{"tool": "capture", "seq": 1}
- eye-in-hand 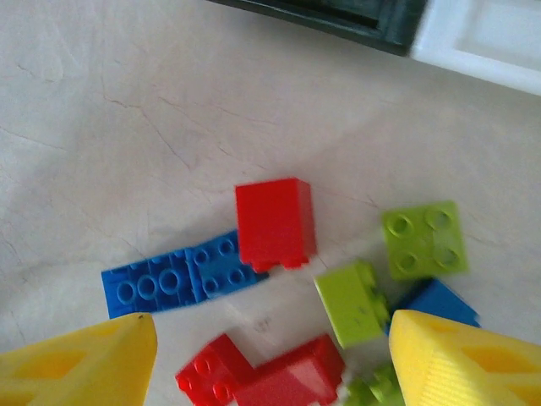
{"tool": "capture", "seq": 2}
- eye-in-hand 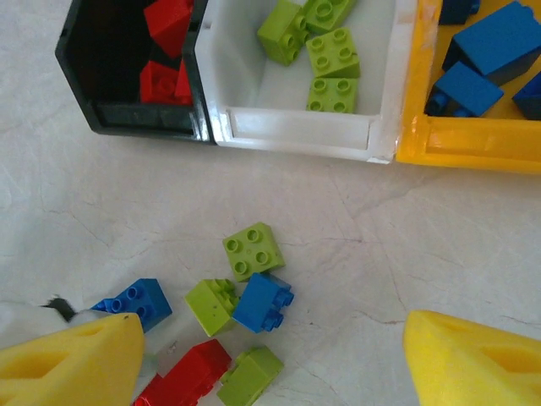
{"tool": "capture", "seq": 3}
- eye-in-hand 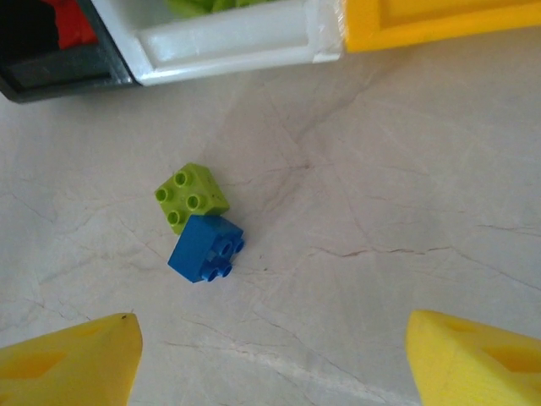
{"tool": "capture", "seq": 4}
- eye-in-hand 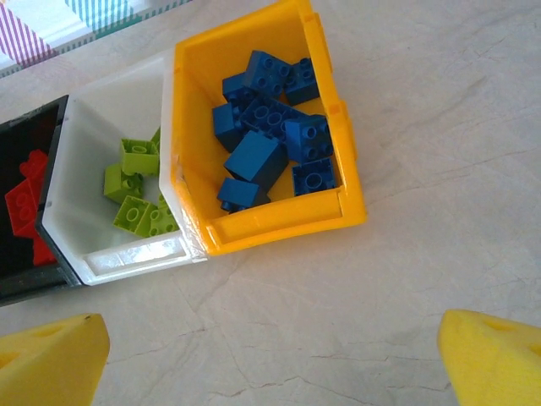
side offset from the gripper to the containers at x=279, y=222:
Right: 0.007 meters.
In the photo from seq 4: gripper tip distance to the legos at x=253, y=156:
0.189 meters.
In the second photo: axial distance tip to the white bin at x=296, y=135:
0.142 meters.
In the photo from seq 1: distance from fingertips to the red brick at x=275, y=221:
0.069 meters.
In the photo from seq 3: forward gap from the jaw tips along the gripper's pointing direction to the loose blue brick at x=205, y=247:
0.077 meters.
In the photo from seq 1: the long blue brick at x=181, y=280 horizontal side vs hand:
Left.
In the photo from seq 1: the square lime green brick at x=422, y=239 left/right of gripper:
Right.
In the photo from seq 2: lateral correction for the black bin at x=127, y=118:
Left: 0.112 meters.
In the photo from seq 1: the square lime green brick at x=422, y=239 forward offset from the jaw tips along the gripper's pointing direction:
0.055 meters.
